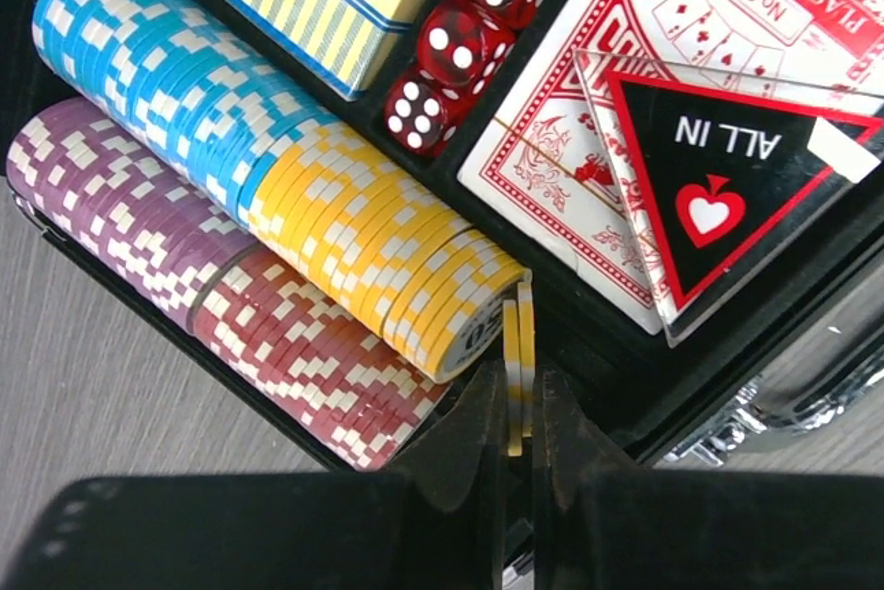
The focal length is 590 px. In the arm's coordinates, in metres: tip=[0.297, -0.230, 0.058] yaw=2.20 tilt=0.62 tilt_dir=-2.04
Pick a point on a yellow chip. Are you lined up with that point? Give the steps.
Yellow chip: pixel (508, 304)
Going straight down, the gripper lands at: (535, 344)
Gap right in the picture ≈ -0.002 m
Gap up in the picture ≈ 0.018 m
Picture right, in the arm's axes = (cos(yaw), sin(yaw)) = (cos(2.20), sin(2.20)) = (-0.589, 0.808)
Picture up, in the arm's axes = (-sin(yaw), cos(yaw)) = (-0.808, -0.589)
Move = gap right × picture right + gap up × picture up = -0.002 × (-0.589, 0.808) + 0.018 × (-0.808, -0.589) = (-0.013, -0.012) m
Target = tip + move = (0.297, -0.230) + (-0.013, -0.012) = (0.284, -0.242) m
Length of the move = √((-0.013)² + (-0.012)²) = 0.018 m
Lined up (within 0.02 m)? 0.018 < 0.02, so yes
